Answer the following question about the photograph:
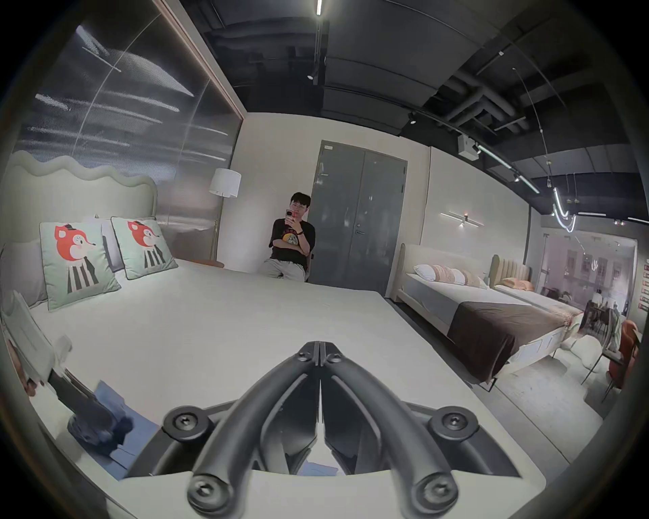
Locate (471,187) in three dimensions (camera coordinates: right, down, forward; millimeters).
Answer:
(2844, -1411, 2837)

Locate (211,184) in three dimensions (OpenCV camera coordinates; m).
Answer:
(-1.334, -0.896, 1.904)

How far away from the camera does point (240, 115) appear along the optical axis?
232.8 centimetres

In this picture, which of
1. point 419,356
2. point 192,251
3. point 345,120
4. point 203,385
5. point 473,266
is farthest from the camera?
point 473,266

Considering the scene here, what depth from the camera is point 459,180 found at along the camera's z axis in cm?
280.4

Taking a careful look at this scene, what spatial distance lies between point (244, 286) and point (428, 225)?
298.6cm

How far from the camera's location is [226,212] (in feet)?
8.78

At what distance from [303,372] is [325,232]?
2802 mm

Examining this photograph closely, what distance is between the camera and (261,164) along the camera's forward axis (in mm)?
2616

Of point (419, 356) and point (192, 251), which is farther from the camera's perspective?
point (192, 251)

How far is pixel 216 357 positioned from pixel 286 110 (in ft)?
11.32

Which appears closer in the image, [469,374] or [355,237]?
[469,374]

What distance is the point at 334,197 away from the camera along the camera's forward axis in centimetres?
277.2

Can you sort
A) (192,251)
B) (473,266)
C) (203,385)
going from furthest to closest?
(473,266) > (192,251) > (203,385)

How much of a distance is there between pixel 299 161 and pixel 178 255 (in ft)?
6.95

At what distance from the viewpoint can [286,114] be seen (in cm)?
251.0

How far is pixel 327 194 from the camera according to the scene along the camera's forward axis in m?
2.76

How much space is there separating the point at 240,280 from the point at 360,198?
2.27 meters

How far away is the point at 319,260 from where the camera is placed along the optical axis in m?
2.90

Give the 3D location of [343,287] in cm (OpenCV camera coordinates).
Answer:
(29.8, 42.0, 299.0)

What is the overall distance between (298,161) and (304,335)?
106.16 inches

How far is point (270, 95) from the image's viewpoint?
243.4cm

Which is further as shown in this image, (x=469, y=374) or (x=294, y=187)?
(x=294, y=187)
